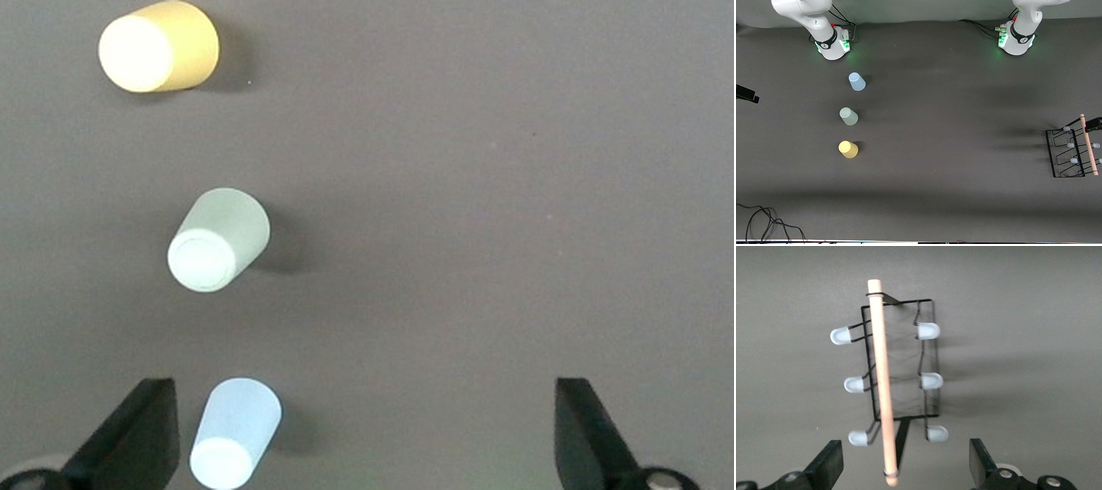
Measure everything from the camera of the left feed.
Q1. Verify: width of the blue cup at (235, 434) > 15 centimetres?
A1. nope

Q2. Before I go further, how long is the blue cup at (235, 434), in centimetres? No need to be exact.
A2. close to 10 centimetres

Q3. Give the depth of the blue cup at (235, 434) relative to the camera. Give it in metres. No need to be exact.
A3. Approximately 0.58 metres.

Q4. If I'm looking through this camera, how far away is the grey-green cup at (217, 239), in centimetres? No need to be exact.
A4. Around 50 centimetres.

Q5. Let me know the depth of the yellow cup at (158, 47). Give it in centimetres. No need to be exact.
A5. The depth is 47 centimetres.

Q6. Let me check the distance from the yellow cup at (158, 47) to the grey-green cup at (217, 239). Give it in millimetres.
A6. 150 millimetres or so.

